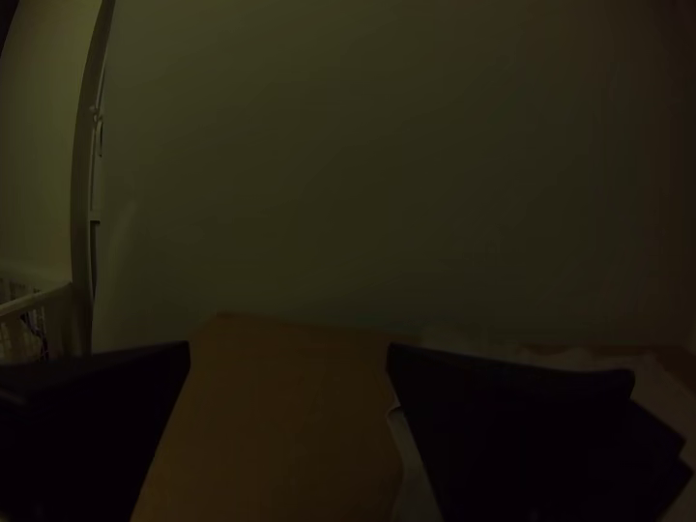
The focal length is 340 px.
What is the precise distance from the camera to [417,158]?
1.843 feet

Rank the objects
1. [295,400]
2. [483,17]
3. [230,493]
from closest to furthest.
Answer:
[230,493] → [295,400] → [483,17]

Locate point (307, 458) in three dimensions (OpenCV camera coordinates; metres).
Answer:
(-0.028, 0.167, 0.246)

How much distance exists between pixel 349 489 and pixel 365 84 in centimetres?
58.5

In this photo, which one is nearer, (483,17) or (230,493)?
(230,493)

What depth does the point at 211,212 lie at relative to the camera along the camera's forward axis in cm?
57.3

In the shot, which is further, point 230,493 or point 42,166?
point 42,166

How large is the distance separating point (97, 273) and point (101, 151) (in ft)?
0.97

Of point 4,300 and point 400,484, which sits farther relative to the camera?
point 4,300

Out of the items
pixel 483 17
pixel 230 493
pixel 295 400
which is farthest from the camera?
pixel 483 17

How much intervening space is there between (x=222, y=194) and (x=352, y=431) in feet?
1.51

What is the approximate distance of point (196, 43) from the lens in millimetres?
511

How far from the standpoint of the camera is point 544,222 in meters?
0.58

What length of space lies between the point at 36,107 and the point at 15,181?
215 mm

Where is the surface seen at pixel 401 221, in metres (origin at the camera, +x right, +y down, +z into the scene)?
(0.095, -0.068, 0.581)

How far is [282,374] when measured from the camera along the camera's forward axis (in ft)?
1.27

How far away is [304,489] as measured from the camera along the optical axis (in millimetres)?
210

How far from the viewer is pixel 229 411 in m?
0.29

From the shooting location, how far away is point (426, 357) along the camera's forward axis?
0.09 meters

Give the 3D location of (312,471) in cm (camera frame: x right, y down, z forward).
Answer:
(-2.2, 17.0, 23.2)

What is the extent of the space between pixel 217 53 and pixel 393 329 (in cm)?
62.7

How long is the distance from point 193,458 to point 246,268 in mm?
410

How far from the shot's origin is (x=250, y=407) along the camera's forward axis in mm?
308
